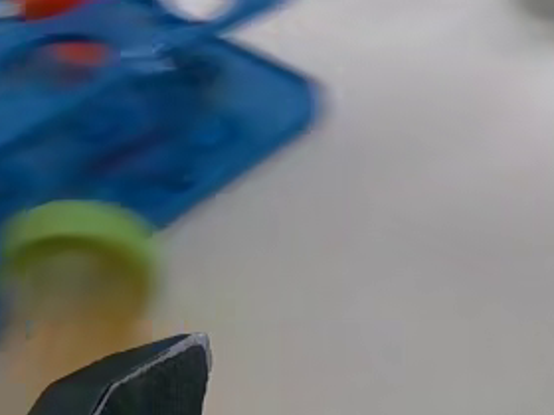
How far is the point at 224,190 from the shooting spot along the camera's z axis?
222mm

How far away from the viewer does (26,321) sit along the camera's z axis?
16.5 centimetres

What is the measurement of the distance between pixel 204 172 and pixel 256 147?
1.7cm

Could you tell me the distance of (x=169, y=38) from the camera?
199 mm

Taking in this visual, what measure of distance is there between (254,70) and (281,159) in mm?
40

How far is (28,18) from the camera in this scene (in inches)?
8.56

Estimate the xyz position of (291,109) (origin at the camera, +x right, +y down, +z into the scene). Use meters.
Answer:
(0.005, -0.028, 0.236)

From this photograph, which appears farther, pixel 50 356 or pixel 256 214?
pixel 256 214

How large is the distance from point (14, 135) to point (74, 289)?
0.119 feet

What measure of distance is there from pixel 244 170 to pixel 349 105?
0.04 metres

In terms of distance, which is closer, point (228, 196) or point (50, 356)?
point (50, 356)

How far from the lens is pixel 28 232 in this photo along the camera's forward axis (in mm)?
173

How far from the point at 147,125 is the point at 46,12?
37 millimetres

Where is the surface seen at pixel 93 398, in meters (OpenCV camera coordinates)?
(-0.017, 0.018, 0.074)

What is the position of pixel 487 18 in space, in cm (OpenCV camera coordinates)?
(6.9, -6.2, 26.0)

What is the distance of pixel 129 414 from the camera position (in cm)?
7.7

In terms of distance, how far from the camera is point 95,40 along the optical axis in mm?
204

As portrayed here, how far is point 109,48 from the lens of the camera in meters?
0.20

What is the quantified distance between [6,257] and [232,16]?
0.08 m

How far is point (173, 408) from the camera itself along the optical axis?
0.289 ft
